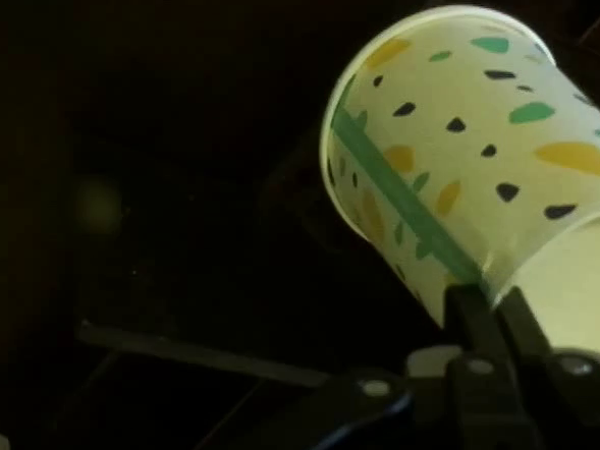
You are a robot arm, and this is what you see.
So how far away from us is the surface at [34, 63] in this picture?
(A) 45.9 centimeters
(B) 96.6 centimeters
A
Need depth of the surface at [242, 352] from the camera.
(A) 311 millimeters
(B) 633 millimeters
A
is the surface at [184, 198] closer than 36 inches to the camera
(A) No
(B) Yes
B
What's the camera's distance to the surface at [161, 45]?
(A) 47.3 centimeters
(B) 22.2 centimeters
A
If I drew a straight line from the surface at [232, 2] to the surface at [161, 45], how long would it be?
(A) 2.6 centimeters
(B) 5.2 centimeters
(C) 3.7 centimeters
B
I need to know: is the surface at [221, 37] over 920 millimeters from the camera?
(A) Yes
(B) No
B
